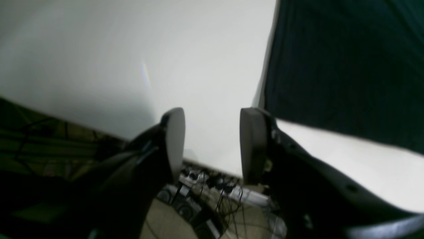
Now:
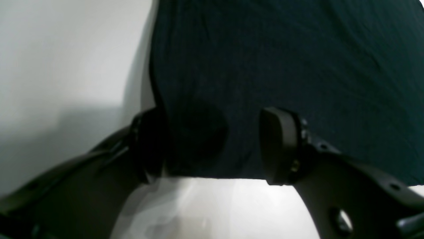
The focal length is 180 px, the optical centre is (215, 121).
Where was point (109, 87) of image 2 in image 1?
[247, 77]
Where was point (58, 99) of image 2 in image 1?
[226, 83]
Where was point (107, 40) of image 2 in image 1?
[245, 55]
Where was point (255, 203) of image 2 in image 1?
[330, 148]
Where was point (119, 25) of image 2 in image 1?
[251, 48]
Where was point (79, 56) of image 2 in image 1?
[233, 64]
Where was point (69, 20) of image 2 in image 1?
[229, 47]
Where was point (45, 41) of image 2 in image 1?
[220, 58]
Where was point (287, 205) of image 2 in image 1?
[355, 155]
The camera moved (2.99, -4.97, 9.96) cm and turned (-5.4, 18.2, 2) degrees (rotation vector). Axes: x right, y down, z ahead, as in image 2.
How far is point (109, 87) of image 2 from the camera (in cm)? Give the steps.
Match in image 1: (247, 77)
Lens distortion: small
Without the rotation = (247, 77) rotated by (5.4, -18.2, -2) degrees = (187, 59)
Parallax in x = 187 − 109 = 78 px
Pixels from centre = 187 − 215 = -28 px
Depth = (focal length × move right − pixels from centre × move ahead) / parallax = (180 × 2.99 − (-28) × 9.96) / 78 = (538.2 − (-278.88)) / 78 = 817.08 / 78 = 10.5 cm
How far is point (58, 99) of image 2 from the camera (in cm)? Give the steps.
Match in image 1: (226, 83)
Lens distortion: small
Without the rotation = (226, 83) rotated by (5.4, -18.2, -2) degrees = (166, 64)
Parallax in x = 166 − 58 = 108 px
Pixels from centre = 166 − 215 = -49 px
Depth = (focal length × move right − pixels from centre × move ahead) / parallax = (180 × 2.99 − (-49) × 9.96) / 108 = (538.2 − (-488.04)) / 108 = 1026.24 / 108 = 9.5 cm
